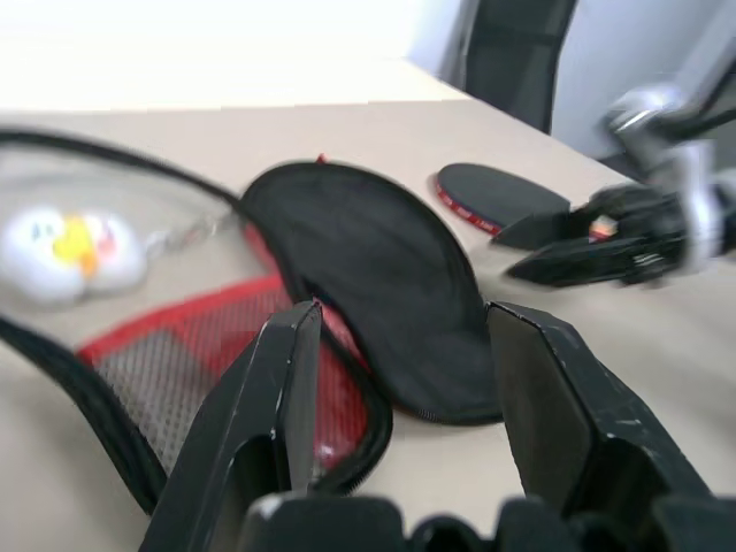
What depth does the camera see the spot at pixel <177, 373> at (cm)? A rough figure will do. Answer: Roughly 20 centimeters
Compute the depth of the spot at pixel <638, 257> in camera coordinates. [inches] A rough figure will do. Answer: Roughly 10 inches
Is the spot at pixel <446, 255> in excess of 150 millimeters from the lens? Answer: Yes
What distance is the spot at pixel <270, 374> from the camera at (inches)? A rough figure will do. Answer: Roughly 3 inches
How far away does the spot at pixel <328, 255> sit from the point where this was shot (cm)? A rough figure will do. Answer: Roughly 32 centimeters
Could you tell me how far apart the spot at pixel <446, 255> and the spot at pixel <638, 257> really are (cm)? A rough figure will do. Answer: Roughly 14 centimeters
